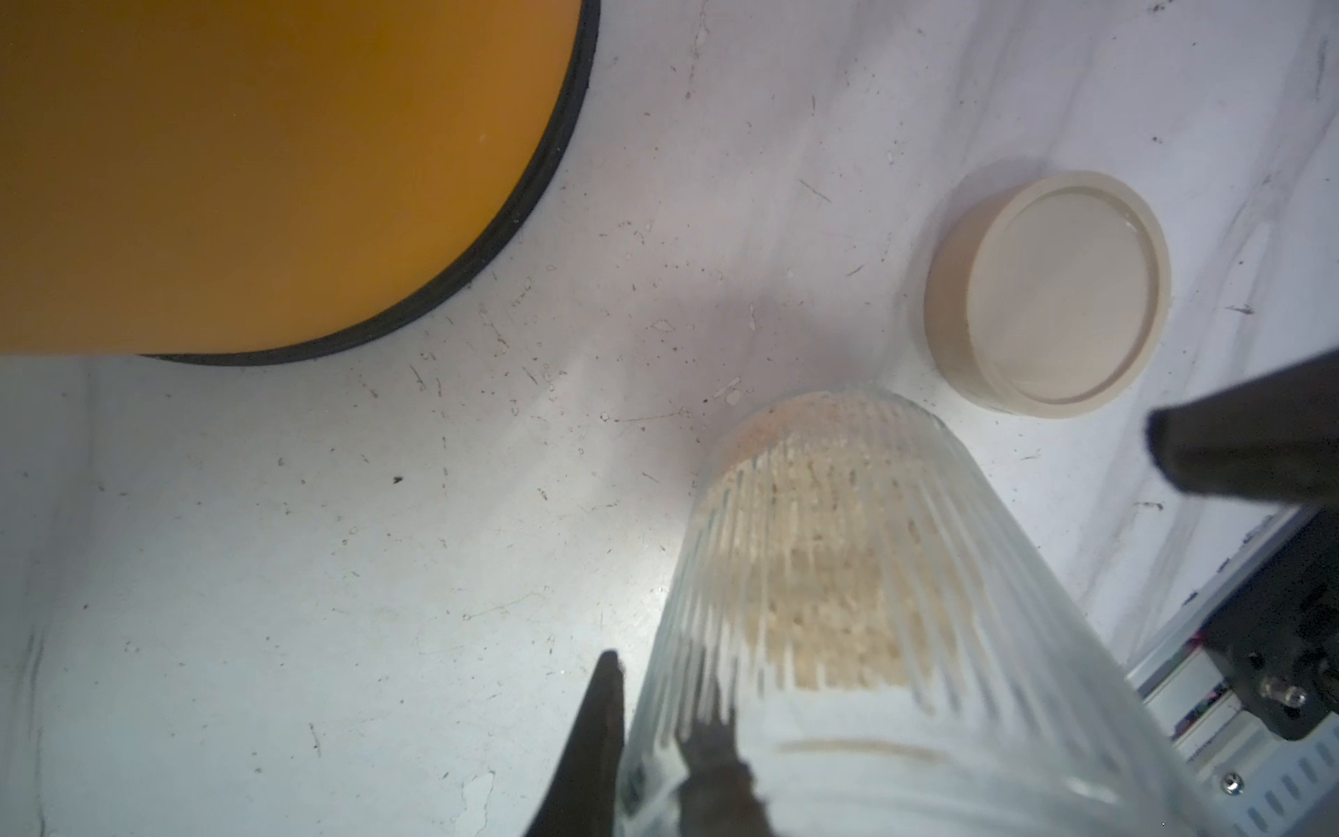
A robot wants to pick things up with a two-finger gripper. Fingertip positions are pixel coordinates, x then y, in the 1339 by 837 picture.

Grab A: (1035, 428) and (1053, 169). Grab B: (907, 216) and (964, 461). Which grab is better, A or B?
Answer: A

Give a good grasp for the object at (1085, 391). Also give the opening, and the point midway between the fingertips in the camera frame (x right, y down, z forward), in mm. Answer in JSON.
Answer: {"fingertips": [[1027, 428], [1034, 169]], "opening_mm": 90, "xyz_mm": [140, -38, 177]}

